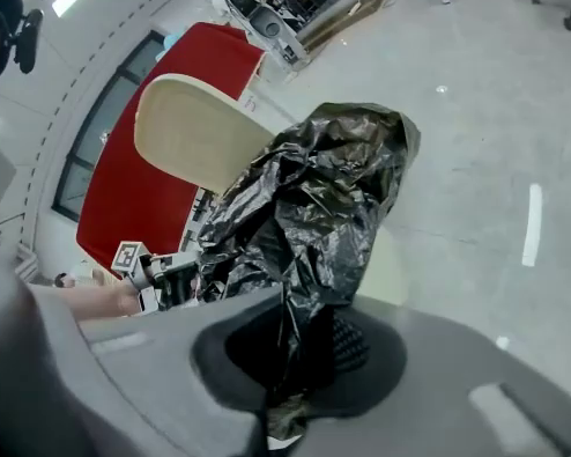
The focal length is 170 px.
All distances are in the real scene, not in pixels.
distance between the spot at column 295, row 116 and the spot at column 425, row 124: 108 cm
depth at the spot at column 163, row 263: 29 cm
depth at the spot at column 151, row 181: 42 cm
